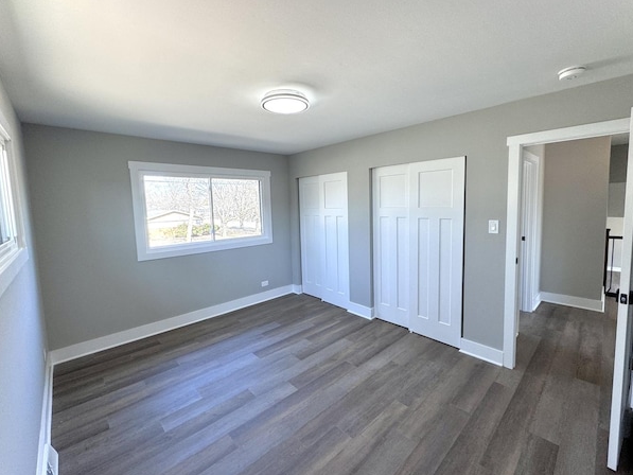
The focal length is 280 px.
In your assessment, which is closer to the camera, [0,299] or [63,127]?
[0,299]

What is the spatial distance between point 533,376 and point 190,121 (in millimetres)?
4046

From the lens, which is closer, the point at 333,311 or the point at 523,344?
the point at 523,344

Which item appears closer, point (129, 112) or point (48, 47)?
point (48, 47)

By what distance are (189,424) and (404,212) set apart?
2953 millimetres

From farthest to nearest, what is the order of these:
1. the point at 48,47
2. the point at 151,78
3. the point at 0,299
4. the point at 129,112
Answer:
the point at 129,112, the point at 151,78, the point at 48,47, the point at 0,299

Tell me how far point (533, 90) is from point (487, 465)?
106 inches

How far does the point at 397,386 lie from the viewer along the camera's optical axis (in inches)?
96.7

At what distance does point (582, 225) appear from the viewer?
3777mm

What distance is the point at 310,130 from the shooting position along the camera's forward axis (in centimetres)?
334

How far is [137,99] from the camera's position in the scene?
2.28m

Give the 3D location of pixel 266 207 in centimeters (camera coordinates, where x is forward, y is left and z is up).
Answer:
(471, 82, 51)

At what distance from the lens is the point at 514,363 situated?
8.74 feet

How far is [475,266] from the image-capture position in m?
2.84

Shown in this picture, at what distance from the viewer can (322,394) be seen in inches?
93.9

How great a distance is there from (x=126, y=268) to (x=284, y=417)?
259cm

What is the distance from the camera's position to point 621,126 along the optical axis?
1950 millimetres

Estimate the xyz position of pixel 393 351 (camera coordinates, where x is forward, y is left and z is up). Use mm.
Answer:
(3026, -833, -1218)

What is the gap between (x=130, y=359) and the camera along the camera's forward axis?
121 inches

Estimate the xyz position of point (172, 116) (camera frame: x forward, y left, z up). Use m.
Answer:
(2.72, 1.37, 1.16)

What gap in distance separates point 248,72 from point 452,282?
276 cm

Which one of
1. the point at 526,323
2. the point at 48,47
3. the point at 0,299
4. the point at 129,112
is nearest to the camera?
the point at 0,299

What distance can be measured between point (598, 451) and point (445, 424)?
2.88 ft
